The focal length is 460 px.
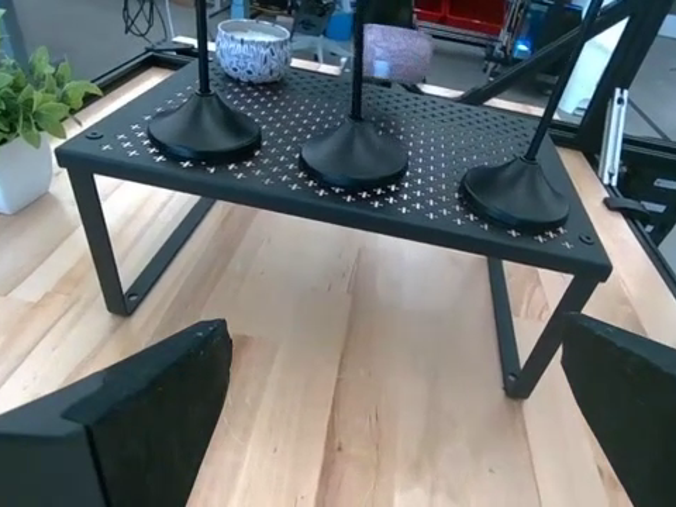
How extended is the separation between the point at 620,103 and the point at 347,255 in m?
0.527

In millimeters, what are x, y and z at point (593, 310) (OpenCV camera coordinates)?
(249, 56, 430)

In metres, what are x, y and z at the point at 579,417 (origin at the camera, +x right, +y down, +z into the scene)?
(0.181, 0.123, 0.330)

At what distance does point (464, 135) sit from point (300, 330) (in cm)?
20.5

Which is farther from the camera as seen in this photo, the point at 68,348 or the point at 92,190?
the point at 68,348

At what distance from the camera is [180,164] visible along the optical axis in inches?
10.62

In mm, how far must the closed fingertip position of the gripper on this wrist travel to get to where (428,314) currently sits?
295

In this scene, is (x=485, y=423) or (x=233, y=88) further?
(x=233, y=88)

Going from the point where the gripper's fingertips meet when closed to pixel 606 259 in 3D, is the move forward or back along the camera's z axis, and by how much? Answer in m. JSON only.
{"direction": "forward", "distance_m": 0.144}

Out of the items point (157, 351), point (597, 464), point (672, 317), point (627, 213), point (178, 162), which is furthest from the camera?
point (627, 213)

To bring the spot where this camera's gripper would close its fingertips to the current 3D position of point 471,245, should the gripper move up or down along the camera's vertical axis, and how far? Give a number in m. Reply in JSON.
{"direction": "up", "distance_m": 0.024}

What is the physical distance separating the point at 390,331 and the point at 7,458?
336 millimetres

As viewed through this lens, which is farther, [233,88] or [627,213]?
[627,213]

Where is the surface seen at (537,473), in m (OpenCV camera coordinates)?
(0.131, 0.145, 0.291)

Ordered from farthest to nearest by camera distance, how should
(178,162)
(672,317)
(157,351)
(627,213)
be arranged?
1. (627,213)
2. (672,317)
3. (178,162)
4. (157,351)

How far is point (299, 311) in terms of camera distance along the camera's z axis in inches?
14.78

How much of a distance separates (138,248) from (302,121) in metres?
0.187

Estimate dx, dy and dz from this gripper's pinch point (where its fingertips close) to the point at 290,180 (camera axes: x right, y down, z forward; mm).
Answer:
(-43, -63, 162)

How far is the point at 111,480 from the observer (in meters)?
0.064

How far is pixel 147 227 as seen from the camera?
16.99 inches

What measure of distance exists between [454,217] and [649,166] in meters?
0.649

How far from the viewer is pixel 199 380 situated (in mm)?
89

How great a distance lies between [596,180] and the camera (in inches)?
26.23

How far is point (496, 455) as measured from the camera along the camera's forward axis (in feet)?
0.978

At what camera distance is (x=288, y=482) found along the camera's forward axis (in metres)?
0.268

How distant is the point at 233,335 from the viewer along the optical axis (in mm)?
348

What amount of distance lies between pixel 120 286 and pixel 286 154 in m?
0.152
